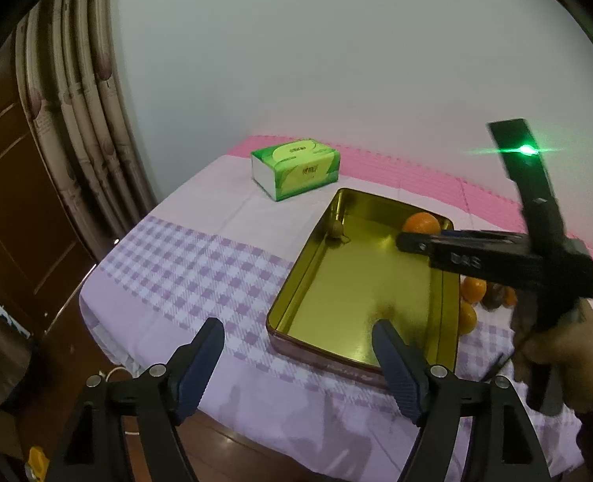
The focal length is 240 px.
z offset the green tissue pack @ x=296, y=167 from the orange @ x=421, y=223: 14.7 cm
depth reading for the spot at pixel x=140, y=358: 20.8 cm
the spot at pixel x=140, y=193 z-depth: 98.8 cm
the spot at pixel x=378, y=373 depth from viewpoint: 16.5 cm
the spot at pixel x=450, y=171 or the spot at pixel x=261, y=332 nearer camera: The spot at pixel x=261, y=332
